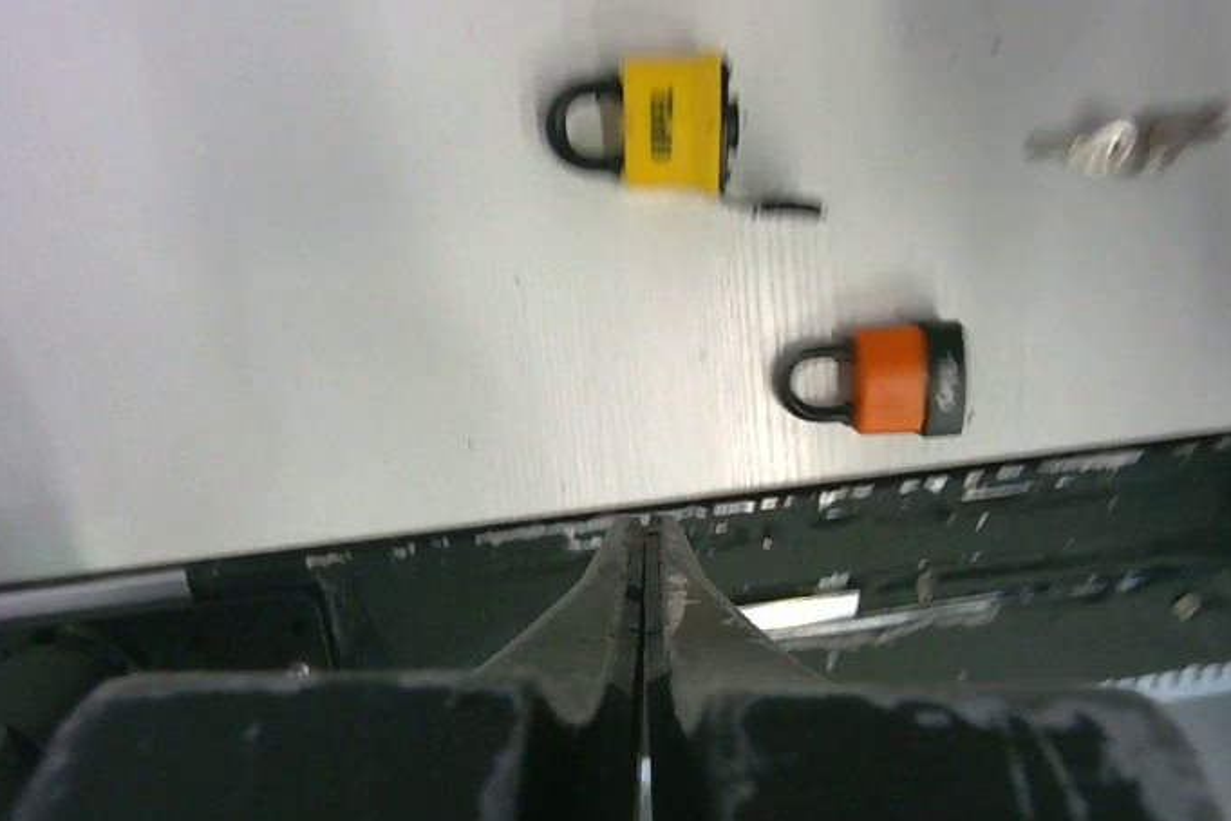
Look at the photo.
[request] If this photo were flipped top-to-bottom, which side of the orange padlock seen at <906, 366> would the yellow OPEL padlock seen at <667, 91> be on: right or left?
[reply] left
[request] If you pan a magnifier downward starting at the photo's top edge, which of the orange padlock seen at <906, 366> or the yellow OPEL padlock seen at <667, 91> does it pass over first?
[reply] the yellow OPEL padlock
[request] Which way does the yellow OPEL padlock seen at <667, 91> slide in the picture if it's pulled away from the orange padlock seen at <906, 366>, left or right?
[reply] left
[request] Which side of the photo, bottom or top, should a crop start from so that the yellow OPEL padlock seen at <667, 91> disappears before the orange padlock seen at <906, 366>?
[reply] top
